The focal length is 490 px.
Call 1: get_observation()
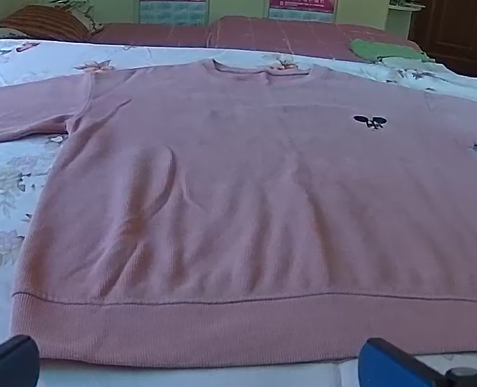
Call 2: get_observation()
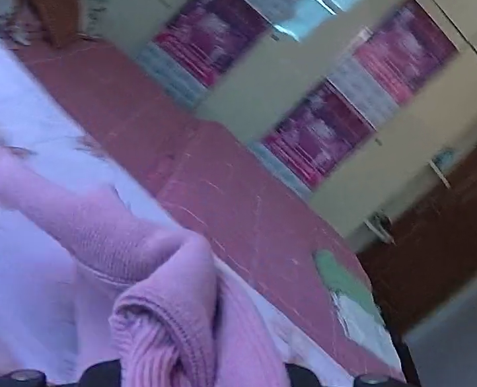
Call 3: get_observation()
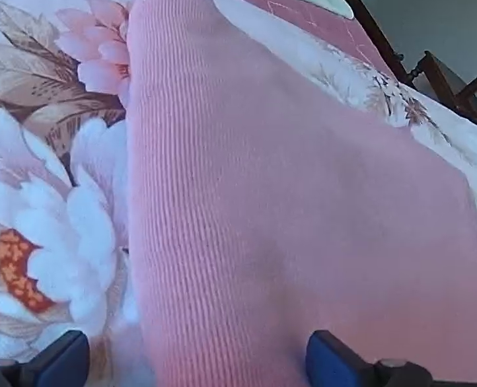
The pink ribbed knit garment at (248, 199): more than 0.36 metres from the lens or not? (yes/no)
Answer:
no
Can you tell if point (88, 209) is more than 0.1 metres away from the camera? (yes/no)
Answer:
yes
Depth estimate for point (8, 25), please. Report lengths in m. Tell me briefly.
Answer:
I'd say 0.214 metres.
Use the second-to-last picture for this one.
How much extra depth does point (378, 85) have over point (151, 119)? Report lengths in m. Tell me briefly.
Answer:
Looks like 0.811 metres.
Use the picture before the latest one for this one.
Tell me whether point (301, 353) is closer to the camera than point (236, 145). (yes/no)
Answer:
yes
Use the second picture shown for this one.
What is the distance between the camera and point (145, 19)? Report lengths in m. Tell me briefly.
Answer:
2.257 metres, roughly.
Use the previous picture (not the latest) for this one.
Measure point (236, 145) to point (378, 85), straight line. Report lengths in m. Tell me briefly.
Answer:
Around 0.922 metres, point to point.
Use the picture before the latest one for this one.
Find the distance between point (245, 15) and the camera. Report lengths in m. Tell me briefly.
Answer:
Estimated at 2.257 metres.
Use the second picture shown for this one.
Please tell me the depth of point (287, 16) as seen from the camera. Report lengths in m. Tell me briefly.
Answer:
That's 2.254 metres.
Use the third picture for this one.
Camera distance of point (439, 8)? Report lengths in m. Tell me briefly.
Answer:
2.726 metres, roughly.
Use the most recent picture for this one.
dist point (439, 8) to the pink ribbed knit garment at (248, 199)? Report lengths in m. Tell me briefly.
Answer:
It's about 3.075 metres.
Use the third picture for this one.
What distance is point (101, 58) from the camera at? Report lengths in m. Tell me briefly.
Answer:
Around 0.239 metres.
